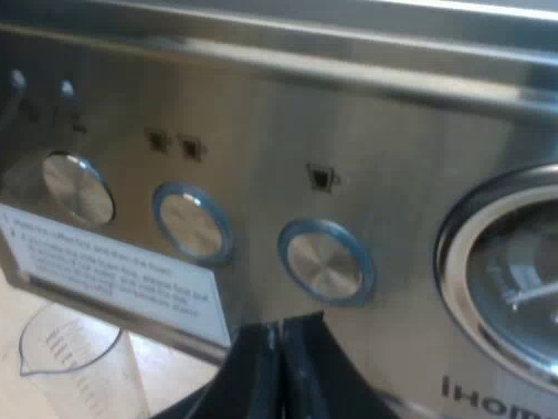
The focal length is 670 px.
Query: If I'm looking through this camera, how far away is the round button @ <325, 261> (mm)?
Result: I'd say 126 mm.
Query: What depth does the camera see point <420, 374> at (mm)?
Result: Estimated at 132 mm.
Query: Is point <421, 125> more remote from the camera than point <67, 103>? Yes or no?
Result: No.
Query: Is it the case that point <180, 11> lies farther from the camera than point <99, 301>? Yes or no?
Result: No.
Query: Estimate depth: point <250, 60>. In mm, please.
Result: Estimated at 106 mm.
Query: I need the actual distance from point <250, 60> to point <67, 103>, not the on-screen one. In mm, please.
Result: Straight line: 47 mm.
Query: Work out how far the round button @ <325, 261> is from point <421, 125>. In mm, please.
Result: It's about 37 mm.
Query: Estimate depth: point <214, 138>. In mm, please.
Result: It's about 121 mm away.
